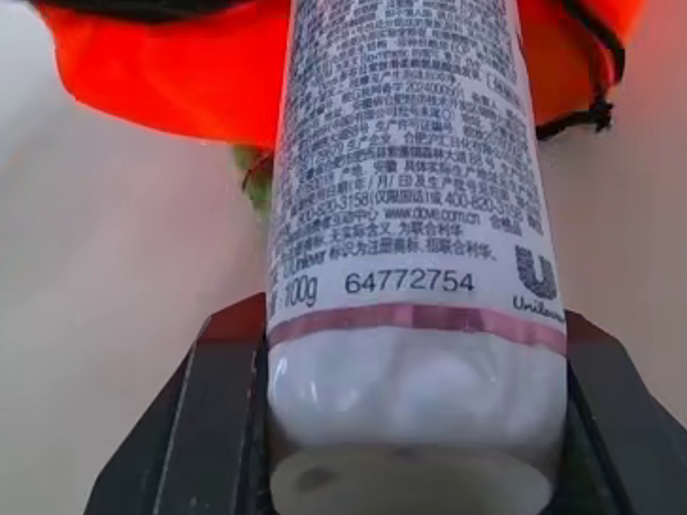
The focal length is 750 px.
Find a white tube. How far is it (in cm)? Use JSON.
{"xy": [412, 166], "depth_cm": 7.3}
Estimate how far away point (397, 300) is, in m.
0.07
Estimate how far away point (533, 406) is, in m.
0.06
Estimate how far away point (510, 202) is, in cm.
7.4
